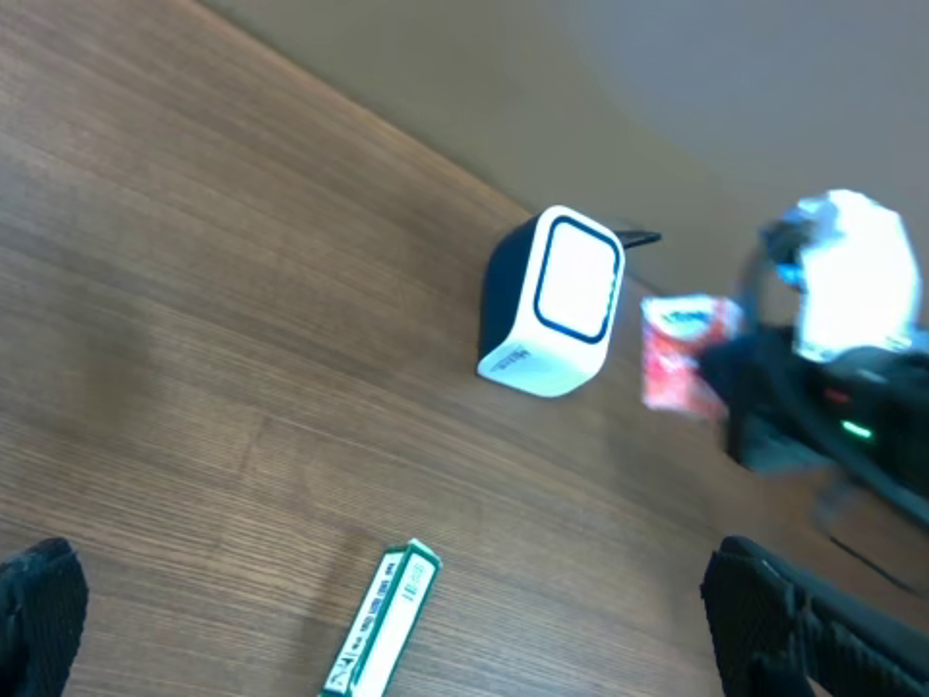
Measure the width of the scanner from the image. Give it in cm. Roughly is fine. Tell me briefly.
11 centimetres
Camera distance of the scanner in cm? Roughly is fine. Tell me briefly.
Close to 45 centimetres.
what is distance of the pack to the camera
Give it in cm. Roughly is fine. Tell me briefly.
Around 40 centimetres.
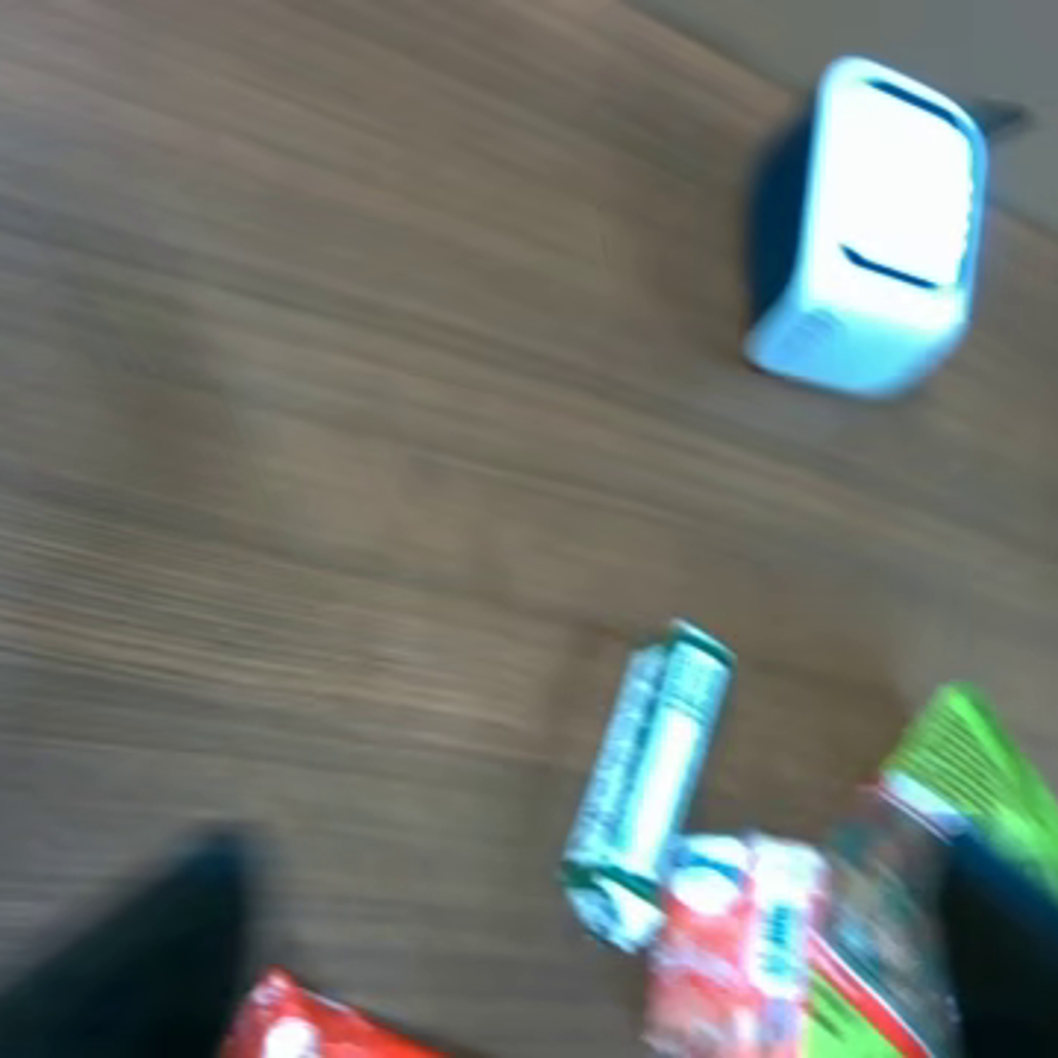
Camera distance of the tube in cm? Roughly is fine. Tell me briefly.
Close to 33 centimetres.
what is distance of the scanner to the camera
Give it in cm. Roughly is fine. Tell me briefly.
Around 41 centimetres.
